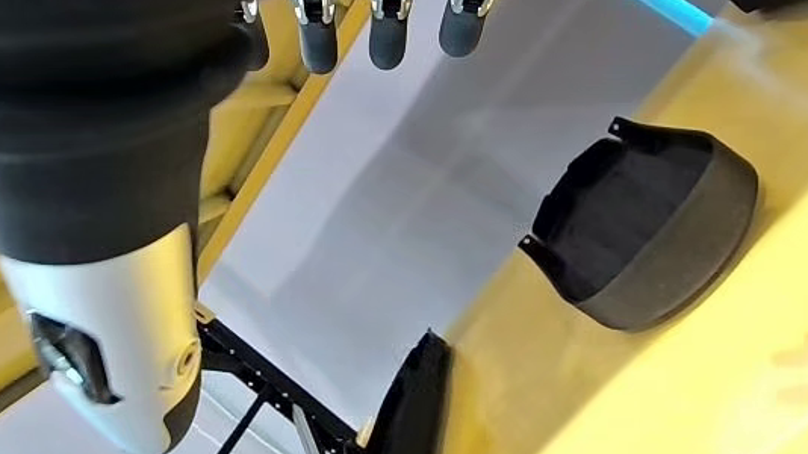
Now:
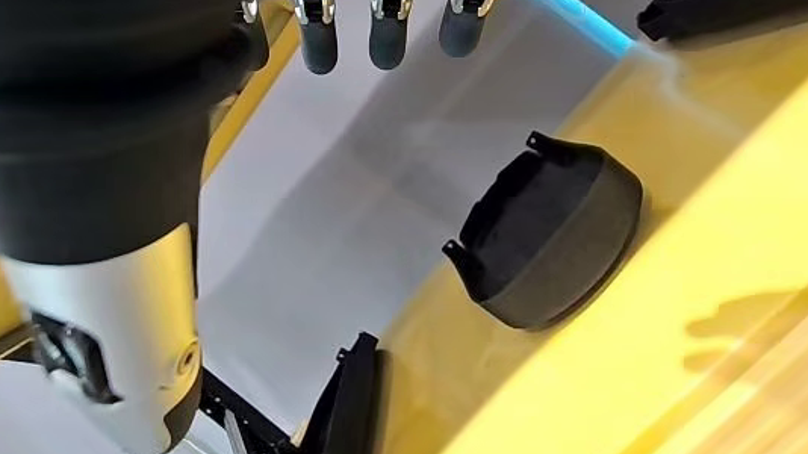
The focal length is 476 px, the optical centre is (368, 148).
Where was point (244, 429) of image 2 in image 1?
[312, 423]
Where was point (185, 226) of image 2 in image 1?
on the gripper
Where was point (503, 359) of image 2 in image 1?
[595, 363]
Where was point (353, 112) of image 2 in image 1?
[406, 107]
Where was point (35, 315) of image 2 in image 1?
on the gripper
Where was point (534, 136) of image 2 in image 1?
[618, 122]
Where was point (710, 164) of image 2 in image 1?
out of view
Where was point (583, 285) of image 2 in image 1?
[692, 283]
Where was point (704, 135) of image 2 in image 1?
out of view
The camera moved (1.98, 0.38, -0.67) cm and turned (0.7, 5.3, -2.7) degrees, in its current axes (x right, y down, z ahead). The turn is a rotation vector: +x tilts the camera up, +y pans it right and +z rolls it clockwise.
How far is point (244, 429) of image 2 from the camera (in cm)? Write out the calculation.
Same point in image 1: (312, 423)
Lens distortion: small
Without the rotation = (312, 423) rotated by (-0.7, -5.3, 2.7) degrees = (253, 431)
Shift in x = 253 − 244 = 9 px, too small to triangulate
Depth ≈ 65.8 cm
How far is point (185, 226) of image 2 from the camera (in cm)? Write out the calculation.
Same point in image 1: it moves with the camera, so can't triangulate
Depth ≈ 9.3 cm
